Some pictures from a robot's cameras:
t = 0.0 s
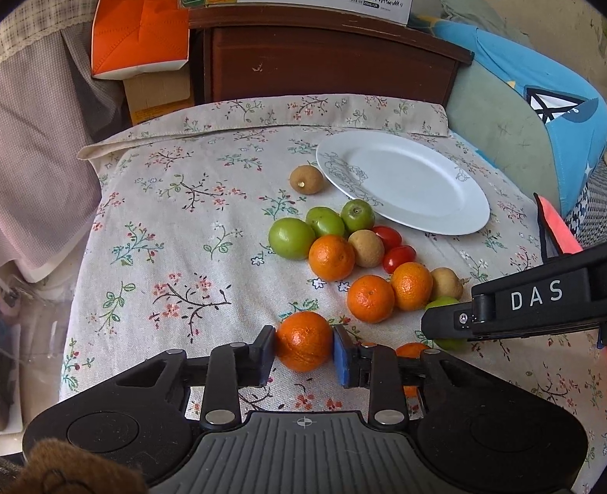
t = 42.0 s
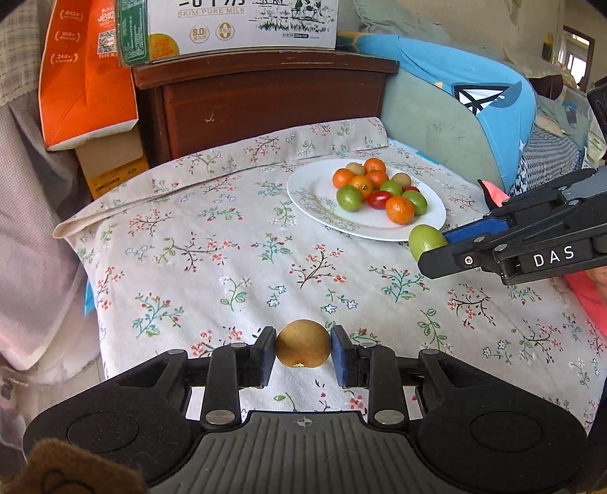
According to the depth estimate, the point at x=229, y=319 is 22.2 centimeters from the camera.
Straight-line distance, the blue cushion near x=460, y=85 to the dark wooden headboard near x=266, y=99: 34.9 centimeters.
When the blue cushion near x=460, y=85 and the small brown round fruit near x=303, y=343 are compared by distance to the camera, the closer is the small brown round fruit.
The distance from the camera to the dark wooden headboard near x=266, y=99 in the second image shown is 41.8 centimeters.
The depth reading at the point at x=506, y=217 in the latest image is 17.6 centimeters.
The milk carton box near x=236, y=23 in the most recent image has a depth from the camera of 34.7 centimeters.
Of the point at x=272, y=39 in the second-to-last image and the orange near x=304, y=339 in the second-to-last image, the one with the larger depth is the point at x=272, y=39 in the second-to-last image.
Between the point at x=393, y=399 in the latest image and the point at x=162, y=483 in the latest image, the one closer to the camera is the point at x=162, y=483 in the latest image.
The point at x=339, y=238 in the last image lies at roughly 30.4 centimeters from the camera.
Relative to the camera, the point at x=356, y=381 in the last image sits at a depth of 10.9 centimeters.
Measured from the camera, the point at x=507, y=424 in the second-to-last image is 4.6 centimeters away.
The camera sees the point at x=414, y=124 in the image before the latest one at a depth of 44.5 centimeters.
